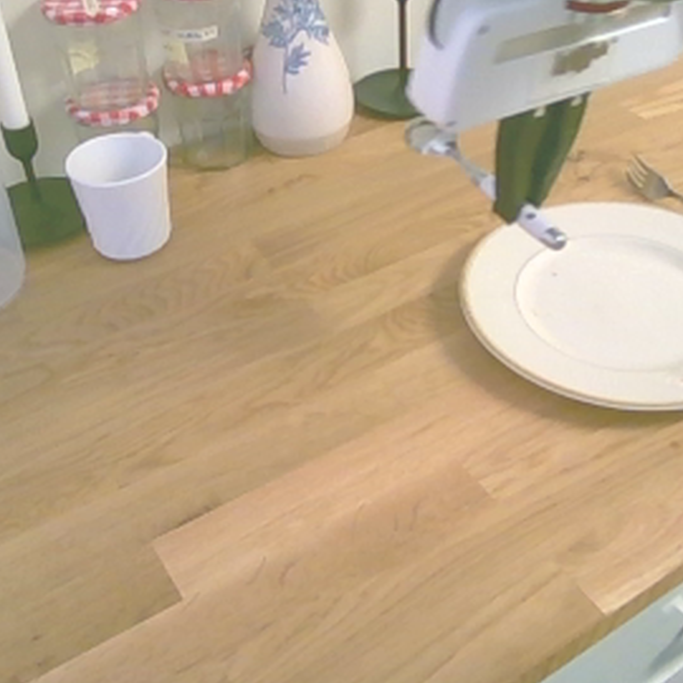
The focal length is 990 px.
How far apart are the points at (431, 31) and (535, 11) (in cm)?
5.9
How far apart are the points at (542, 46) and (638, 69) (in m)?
0.092
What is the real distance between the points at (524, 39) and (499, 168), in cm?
11.5
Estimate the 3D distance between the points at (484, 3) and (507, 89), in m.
0.059
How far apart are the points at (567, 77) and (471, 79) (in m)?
0.076
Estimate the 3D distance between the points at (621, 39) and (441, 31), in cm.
13.0
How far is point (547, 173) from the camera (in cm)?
63.6
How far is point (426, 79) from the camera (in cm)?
53.1
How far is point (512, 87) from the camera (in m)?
0.552
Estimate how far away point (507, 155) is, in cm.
62.1
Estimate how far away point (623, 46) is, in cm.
58.9
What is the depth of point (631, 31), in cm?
58.5
